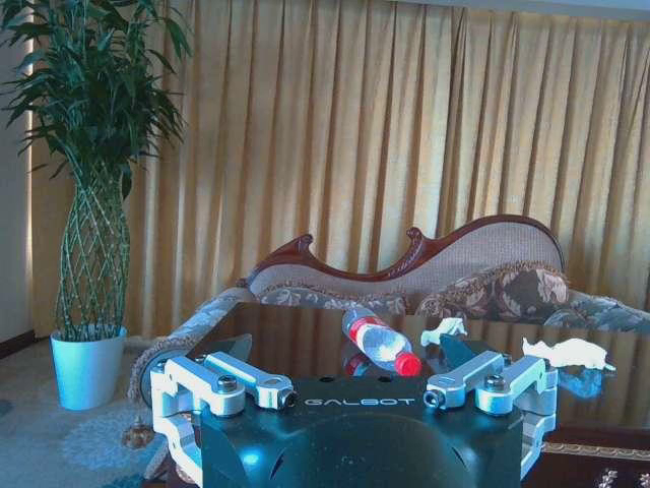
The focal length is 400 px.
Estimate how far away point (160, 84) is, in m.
2.496
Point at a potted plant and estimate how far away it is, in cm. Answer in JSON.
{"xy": [91, 92], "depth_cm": 174.4}
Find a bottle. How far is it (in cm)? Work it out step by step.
Location: (387, 348)
Edges: (370, 358), (392, 329)
Span in pixels = sqrt((392 - 370)^2 + (358 - 329)^2) = 36 px
True span ≈ 5.4 cm
Distance = focal length * true span / span in pixels = 400 * 5.4 / 36 = 60.0 cm
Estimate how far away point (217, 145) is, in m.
2.564
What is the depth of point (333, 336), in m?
0.735
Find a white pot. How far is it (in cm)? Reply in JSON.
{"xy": [86, 366], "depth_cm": 187.2}
